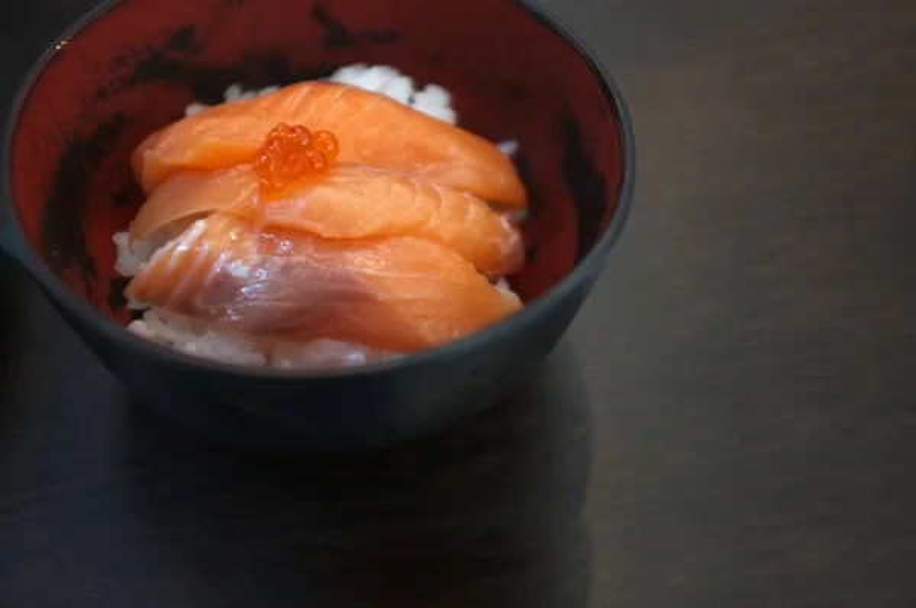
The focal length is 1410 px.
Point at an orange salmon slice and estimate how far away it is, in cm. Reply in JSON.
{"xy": [321, 286], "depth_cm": 27.6}
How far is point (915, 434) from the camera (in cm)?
29.7
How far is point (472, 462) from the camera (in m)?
0.286
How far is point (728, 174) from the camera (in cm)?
34.9
